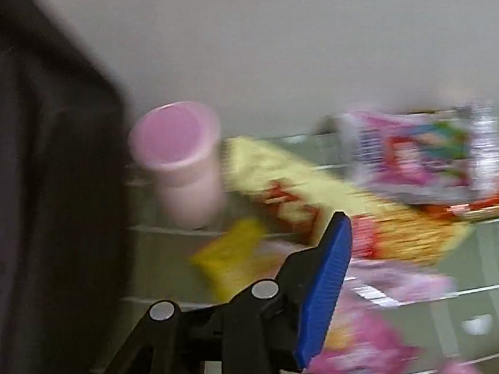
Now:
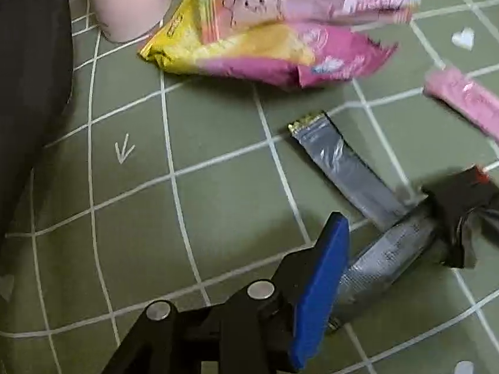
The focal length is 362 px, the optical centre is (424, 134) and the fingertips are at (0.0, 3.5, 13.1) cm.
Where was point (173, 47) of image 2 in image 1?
[223, 273]
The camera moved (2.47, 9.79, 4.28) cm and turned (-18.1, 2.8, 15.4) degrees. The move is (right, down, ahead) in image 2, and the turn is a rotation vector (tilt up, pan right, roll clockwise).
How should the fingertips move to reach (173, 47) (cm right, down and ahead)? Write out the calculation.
In image 1: (223, 273)
Lens distortion: too large to triangulate
Depth by eye ≈ 14.9 cm
Right of the camera ≈ -12.8 cm
Down from the camera ≈ -4.5 cm
From the fingertips = (right, down, depth) - fingertips = (-12.8, -4.5, 14.9) - (0.0, 3.5, 13.1) = (-12.8, -8.0, 1.8) cm
Is that point where the fingertips would close? no
